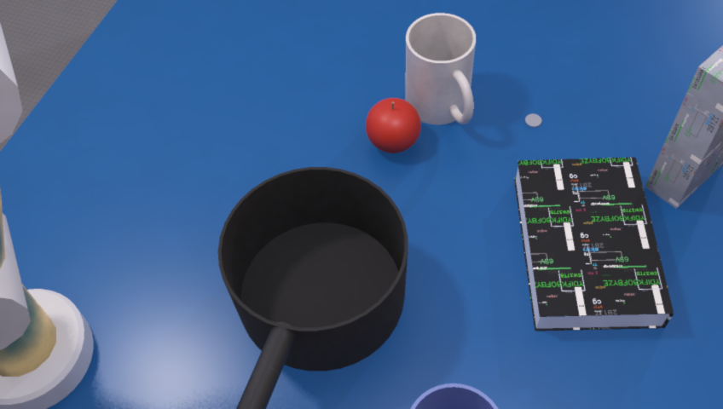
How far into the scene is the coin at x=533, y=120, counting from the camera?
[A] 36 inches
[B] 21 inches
[A]

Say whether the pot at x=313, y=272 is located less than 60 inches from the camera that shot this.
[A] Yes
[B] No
[A]

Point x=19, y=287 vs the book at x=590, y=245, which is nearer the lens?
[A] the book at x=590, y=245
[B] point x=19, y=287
[B]

